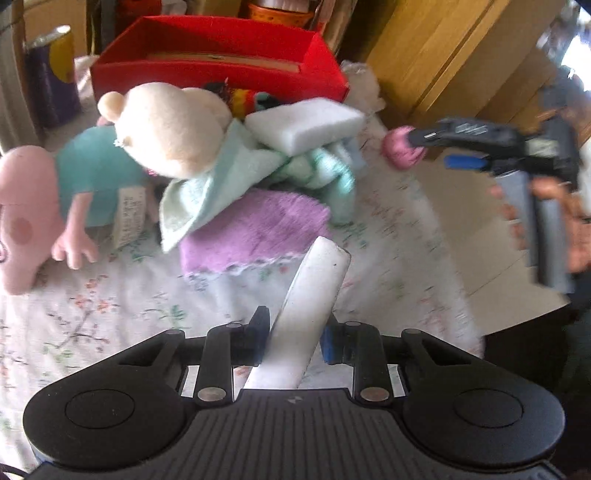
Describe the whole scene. A table covered with a pale floral cloth holds soft toys, folded cloths, a white block and an open red box. A black gripper is at the bottom with a long white object between its jaws. On the right, a hand holds another gripper near a small pink object.
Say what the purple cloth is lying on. The floral-patterned tablecloth
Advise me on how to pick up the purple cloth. Pinch a raised fold of the fabric and lift it slowly so that it doesn't drag other items along.
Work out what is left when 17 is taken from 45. 28
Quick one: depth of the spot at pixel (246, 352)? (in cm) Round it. 10
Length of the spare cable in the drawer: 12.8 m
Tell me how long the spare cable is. 12.8 m
